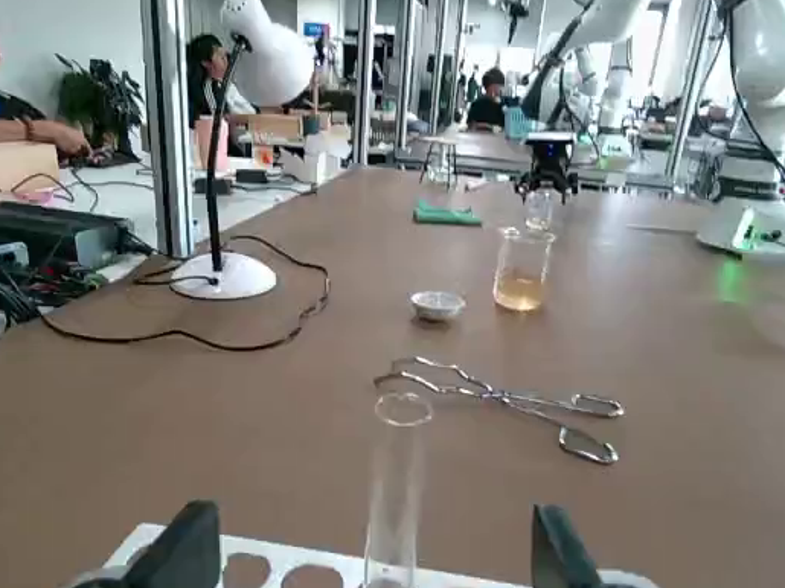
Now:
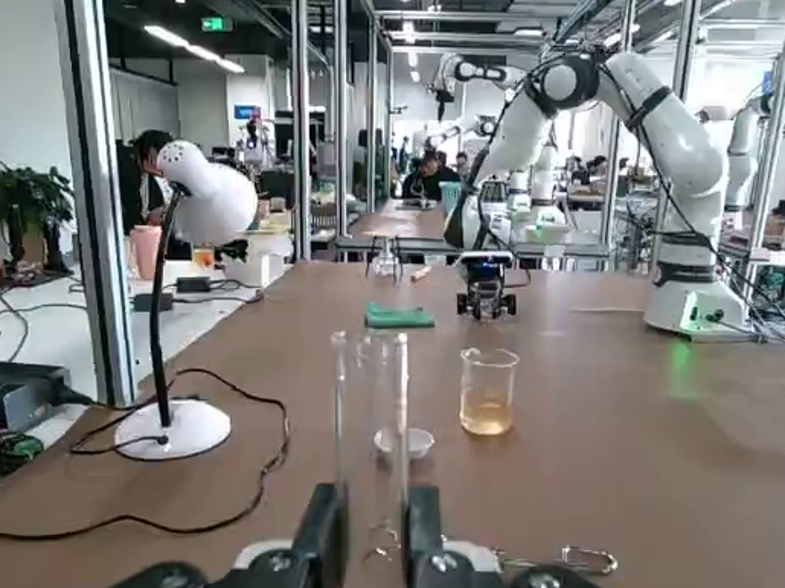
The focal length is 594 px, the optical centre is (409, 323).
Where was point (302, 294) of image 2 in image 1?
[356, 192]
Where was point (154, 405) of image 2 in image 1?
[208, 255]
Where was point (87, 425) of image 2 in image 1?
[147, 269]
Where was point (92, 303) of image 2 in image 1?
[156, 158]
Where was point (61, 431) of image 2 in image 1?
[124, 272]
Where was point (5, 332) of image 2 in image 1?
[78, 200]
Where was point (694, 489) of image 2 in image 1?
[714, 368]
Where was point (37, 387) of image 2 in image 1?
[104, 233]
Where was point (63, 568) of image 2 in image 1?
[122, 362]
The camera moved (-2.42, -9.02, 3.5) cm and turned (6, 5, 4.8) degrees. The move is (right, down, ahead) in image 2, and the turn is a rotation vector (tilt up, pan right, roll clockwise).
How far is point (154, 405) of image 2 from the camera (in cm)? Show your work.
Match in image 1: (208, 255)
Lens distortion: small
With the camera's turn undone = (208, 255) rotated by (-6, -5, -4.8) degrees = (147, 336)
Disparity in y = 336 - 405 = -69 px
Pixels from centre = 336 - 323 = 13 px
Depth = (focal length * move down - pixels from centre * move ahead) / disparity = (594 * (-9.02) - 13 * 3.5) / (-69) = (-5357.88 - 45.5) / (-69) = -5403.38 / (-69) = 78.3 cm
